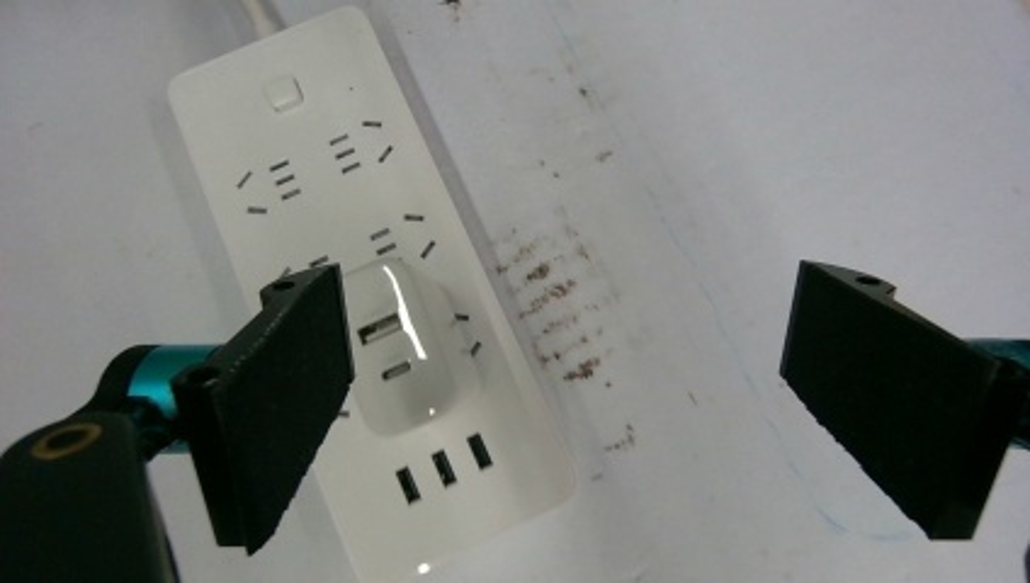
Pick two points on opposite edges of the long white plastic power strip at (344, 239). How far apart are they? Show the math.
Actual size ~ 21.0 cm
Edge pixels: (260, 43), (474, 543)
Size in pixels = sqrt((474 - 260)**2 + (543 - 43)**2) = 544 px
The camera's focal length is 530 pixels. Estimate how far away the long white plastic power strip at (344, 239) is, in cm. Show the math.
Distance from the camera = focal length * actual size / size in pixels = 530 * 21.0 / 544 = 20.5 cm
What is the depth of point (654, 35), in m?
0.244
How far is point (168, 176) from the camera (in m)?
0.233
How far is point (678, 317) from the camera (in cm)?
22.4
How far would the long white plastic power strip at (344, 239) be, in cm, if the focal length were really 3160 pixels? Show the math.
Distance from the camera = focal length * actual size / size in pixels = 3160 * 21.0 / 544 = 122.0 cm
